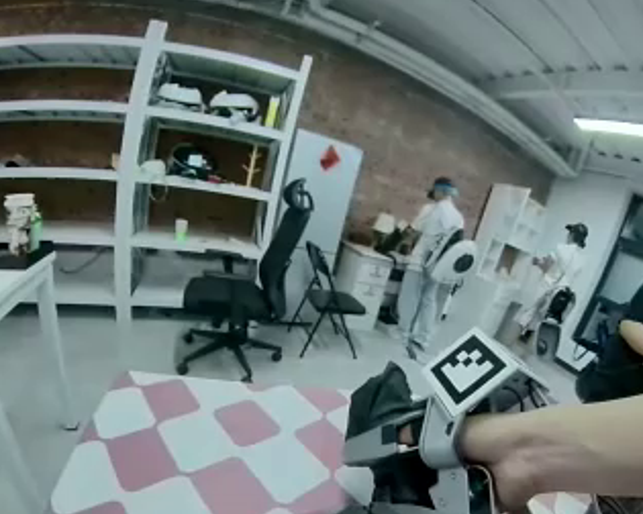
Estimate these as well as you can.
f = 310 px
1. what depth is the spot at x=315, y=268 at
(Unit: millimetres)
~2450 millimetres.
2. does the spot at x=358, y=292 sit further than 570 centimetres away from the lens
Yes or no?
No.
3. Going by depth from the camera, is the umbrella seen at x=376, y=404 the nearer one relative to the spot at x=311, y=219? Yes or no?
Yes.
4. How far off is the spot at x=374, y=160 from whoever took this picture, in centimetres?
~331.3 centimetres.
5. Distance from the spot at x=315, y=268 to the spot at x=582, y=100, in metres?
~3.251 metres.
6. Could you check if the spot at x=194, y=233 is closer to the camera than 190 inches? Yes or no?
Yes.
